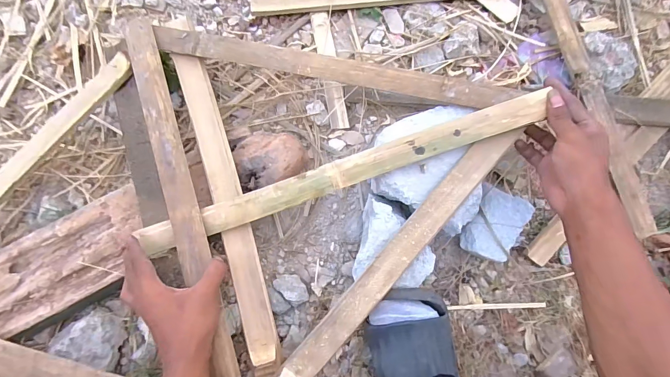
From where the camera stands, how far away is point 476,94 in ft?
1.368

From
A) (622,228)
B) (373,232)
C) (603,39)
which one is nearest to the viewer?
(622,228)

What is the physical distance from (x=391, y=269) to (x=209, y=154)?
0.859ft

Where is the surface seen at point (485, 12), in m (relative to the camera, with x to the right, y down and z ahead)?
(0.220, -0.257, 0.517)

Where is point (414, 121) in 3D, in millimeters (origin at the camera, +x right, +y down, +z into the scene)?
(98, -82, 436)

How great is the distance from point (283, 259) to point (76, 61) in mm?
416

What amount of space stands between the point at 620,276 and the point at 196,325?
0.390 metres

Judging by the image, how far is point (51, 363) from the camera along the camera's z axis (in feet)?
1.275

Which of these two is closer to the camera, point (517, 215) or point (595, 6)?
point (517, 215)

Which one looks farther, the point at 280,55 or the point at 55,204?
the point at 55,204

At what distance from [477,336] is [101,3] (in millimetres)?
718

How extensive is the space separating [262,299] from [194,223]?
4.61 inches

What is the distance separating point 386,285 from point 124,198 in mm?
350

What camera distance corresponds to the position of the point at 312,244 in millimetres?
504

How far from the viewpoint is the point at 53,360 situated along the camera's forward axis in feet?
1.277

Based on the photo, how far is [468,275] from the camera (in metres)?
0.492

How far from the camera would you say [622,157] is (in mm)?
462

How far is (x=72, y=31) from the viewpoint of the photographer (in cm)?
52.4

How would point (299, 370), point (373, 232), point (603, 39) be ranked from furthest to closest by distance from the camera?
point (603, 39) → point (373, 232) → point (299, 370)

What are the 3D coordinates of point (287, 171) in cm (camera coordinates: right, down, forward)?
(-6.2, -2.2, 46.5)

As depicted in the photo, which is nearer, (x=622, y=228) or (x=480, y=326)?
(x=622, y=228)

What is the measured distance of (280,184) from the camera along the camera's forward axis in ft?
1.361

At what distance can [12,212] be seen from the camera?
0.507 meters
